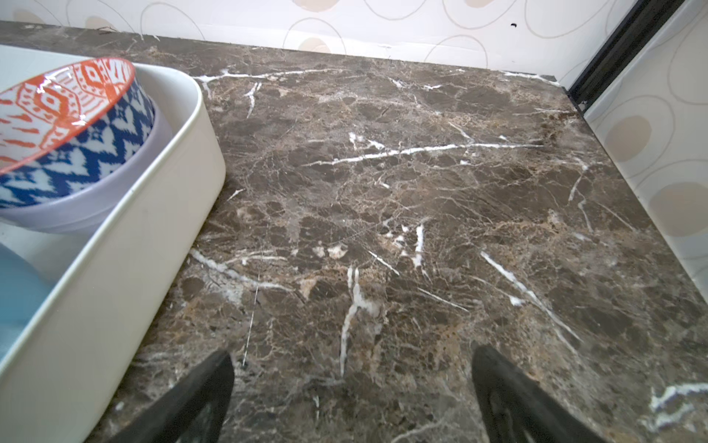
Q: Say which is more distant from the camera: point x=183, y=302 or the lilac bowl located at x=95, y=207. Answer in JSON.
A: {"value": "point x=183, y=302"}
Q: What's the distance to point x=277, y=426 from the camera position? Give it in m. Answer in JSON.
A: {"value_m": 0.145}
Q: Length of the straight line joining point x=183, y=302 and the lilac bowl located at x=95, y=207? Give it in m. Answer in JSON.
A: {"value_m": 0.077}
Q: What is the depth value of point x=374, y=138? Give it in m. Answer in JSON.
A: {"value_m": 0.281}
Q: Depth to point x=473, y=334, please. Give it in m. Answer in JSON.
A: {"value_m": 0.178}
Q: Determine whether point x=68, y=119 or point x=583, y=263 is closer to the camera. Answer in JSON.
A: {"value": "point x=68, y=119"}
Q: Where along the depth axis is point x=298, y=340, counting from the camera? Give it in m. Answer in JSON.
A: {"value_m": 0.169}
